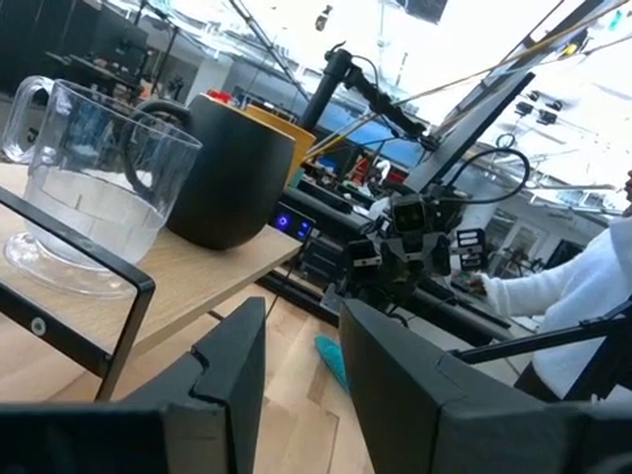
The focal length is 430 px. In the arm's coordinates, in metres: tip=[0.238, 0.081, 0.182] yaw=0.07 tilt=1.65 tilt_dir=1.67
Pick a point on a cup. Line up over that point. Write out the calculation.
Cup: pixel (111, 158)
Where the gripper would land: below the image
Offset right in the image ≈ -0.087 m
Offset up in the image ≈ 0.098 m
Image right, in the arm's axes = (cos(yaw), sin(yaw)) = (cos(0.07), sin(0.07)) = (0.998, 0.070)
Image up, in the arm's axes = (-sin(yaw), cos(yaw)) = (-0.070, 0.998)
Move = offset right × image right + offset up × image up = -0.087 × (0.998, 0.070) + 0.098 × (-0.070, 0.998) = (-0.094, 0.092) m
New position = tip + move = (0.238, 0.081) + (-0.094, 0.092) = (0.144, 0.173) m
Length of the move = √((-0.094)² + 0.092²) = 0.132 m
Lined up before the move (within 0.02 m)? 0.132 ≥ 0.02, so no
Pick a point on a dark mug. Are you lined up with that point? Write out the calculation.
Dark mug: pixel (231, 190)
Where the gripper would land: below the image
Offset right in the image ≈ -0.033 m
Offset up in the image ≈ 0.217 m
Image right, in the arm's axes = (cos(yaw), sin(yaw)) = (cos(0.07), sin(0.07)) = (0.998, 0.070)
Image up, in the arm's axes = (-sin(yaw), cos(yaw)) = (-0.070, 0.998)
Move = offset right × image right + offset up × image up = -0.033 × (0.998, 0.070) + 0.217 × (-0.070, 0.998) = (-0.048, 0.214) m
New position = tip + move = (0.238, 0.081) + (-0.048, 0.214) = (0.190, 0.295) m
Length of the move = √((-0.048)² + 0.214²) = 0.219 m
Lined up (within 0.02 m)? 0.219 ≥ 0.02, so no
